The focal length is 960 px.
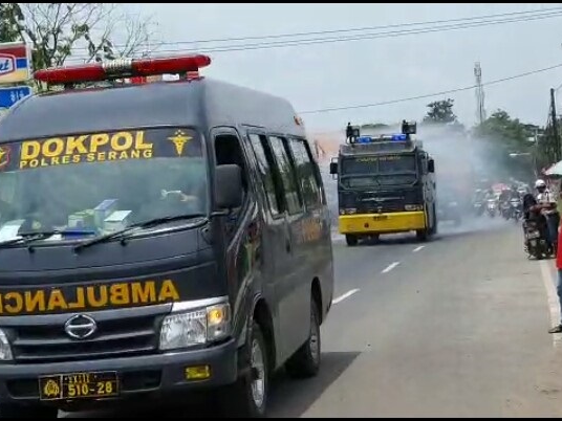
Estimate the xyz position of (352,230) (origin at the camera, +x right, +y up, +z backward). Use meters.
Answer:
(2.16, -0.61, -29.01)

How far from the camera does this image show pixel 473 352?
9981 mm

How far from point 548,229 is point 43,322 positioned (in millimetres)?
16632

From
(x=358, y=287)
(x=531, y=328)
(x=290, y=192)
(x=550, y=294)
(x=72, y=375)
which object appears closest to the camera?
(x=72, y=375)

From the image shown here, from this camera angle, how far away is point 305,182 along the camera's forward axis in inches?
372

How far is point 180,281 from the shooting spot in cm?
589

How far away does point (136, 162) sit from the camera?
6.39 m

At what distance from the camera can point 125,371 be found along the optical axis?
585cm

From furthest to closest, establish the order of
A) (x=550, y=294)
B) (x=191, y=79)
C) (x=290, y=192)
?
(x=550, y=294)
(x=290, y=192)
(x=191, y=79)

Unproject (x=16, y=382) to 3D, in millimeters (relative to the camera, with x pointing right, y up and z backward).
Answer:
(-1642, -1070, -5975)

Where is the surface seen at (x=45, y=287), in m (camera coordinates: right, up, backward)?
(-1.44, -0.47, -5.88)

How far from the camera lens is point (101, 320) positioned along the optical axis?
230 inches

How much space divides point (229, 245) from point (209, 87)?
1.35m

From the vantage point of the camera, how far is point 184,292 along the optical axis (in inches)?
232

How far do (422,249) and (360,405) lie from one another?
19.0 metres

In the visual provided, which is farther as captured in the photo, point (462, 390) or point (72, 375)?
point (462, 390)

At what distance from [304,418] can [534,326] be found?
5382 millimetres

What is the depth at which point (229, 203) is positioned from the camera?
6.15 metres

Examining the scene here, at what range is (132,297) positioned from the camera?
586 centimetres

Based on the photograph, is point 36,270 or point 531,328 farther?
point 531,328

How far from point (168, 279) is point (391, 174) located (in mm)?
23158

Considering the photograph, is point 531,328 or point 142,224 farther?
point 531,328

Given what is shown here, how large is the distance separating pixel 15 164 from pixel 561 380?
4.95 meters
